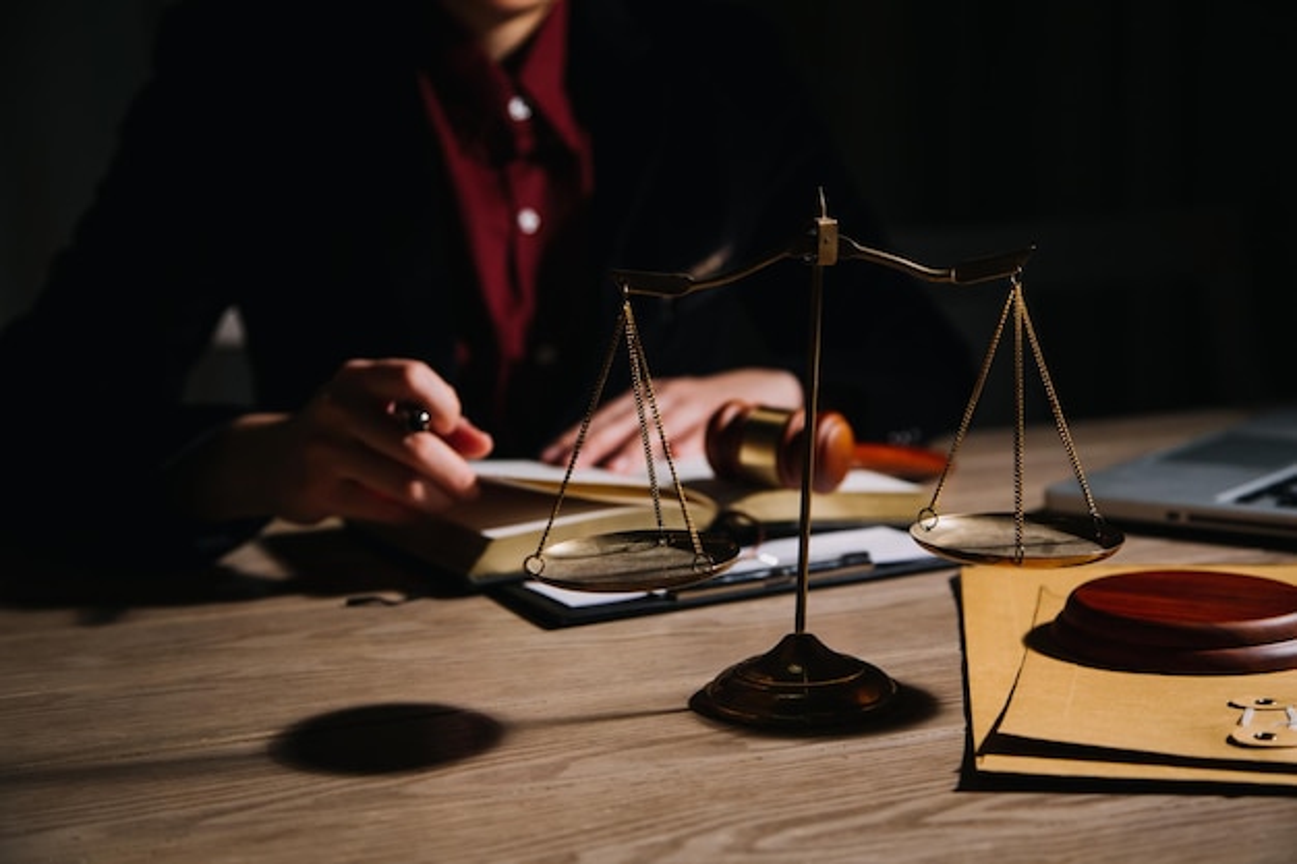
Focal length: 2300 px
1. Could you figure out which of the clipboard and the scale pan at pixel 1016,543 is farther away?
clipboard
2. The brass balance scale — how wide is it in reality in meters?
0.25
3. Depth of the open book from the viewer in meters?
1.33
